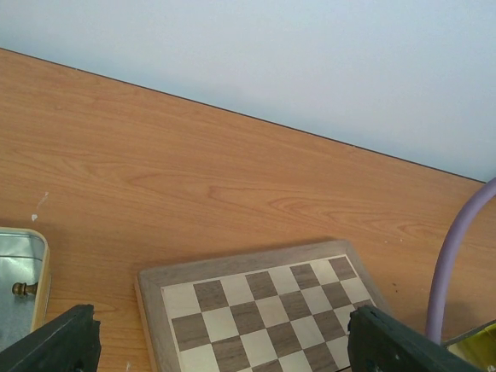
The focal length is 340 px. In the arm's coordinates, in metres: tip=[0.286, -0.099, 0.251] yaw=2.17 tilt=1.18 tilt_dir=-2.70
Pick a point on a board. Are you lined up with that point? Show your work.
Board: pixel (246, 330)
Going straight down, the gripper lands: below the picture
Gap right in the picture ≈ 0.102 m
Gap up in the picture ≈ 0.087 m
Picture right, in the arm's axes = (cos(yaw), sin(yaw)) = (cos(2.17), sin(2.17)) = (-0.564, 0.826)
Picture up, in the arm's axes = (-sin(yaw), cos(yaw)) = (-0.826, -0.564)
Move = gap right × picture right + gap up × picture up = 0.102 × (-0.564, 0.826) + 0.087 × (-0.826, -0.564) = (-0.129, 0.035) m
Target = tip + move = (0.286, -0.099) + (-0.129, 0.035) = (0.157, -0.064) m
Length of the move = √((-0.129)² + 0.035²) = 0.134 m
Lined up (within 0.02 m)? 0.134 ≥ 0.02, so no
